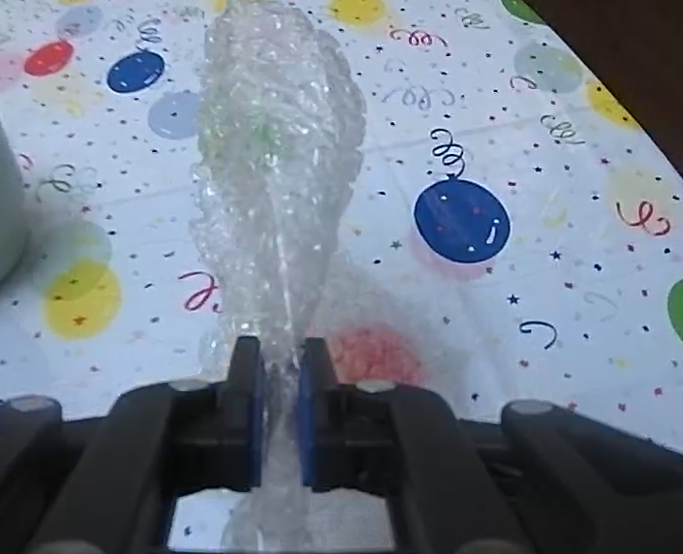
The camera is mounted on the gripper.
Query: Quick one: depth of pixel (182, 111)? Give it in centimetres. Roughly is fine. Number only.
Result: 41
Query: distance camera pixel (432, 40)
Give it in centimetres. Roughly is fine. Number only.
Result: 45
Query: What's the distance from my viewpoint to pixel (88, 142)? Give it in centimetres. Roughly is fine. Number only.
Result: 40
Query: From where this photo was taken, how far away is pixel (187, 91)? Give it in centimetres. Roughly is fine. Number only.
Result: 42
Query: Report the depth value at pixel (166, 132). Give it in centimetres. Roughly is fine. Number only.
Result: 40
